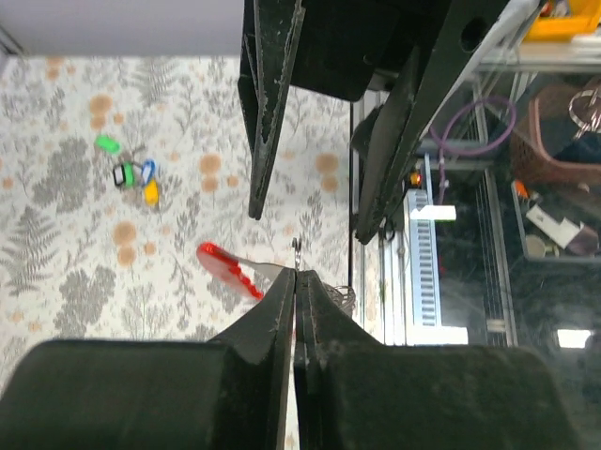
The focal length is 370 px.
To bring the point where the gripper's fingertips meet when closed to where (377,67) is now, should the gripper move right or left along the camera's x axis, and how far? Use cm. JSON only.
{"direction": "right", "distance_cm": 3.7}

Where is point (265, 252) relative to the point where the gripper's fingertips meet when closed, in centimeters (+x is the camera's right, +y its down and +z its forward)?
(-5.5, 1.7, 42.6)

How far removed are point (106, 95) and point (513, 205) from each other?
76.4cm

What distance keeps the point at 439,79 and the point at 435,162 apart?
0.533m

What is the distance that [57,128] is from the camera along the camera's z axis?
0.679 metres

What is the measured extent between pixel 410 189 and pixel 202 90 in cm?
43.2

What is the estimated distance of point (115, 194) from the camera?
2.045 feet

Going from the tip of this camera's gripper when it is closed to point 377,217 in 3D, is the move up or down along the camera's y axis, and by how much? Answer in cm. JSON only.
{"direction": "up", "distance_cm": 2.3}

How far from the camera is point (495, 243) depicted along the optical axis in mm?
563

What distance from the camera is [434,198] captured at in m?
0.596

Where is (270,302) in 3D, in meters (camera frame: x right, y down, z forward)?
(-0.009, 0.020, 0.102)

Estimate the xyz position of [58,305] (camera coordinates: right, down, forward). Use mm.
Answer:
(-378, 117, 559)

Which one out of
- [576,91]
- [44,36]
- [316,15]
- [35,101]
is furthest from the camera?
[44,36]

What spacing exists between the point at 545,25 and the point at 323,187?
1.709 feet

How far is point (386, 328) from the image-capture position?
1.726ft

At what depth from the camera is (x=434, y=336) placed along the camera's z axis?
519mm

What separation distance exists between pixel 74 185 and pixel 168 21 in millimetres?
366

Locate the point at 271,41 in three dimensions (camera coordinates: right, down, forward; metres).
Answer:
(-0.010, -0.062, 0.120)

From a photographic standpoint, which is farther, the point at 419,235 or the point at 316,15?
the point at 419,235

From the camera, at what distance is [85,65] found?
0.734 meters

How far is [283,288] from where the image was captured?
114mm

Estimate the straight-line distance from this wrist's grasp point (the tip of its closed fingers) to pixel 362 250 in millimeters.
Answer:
432

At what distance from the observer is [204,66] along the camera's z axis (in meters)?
0.717

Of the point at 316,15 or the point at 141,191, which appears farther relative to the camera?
the point at 141,191

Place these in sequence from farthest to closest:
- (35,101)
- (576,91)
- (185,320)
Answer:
(35,101), (576,91), (185,320)

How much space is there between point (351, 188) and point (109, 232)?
40.7 cm
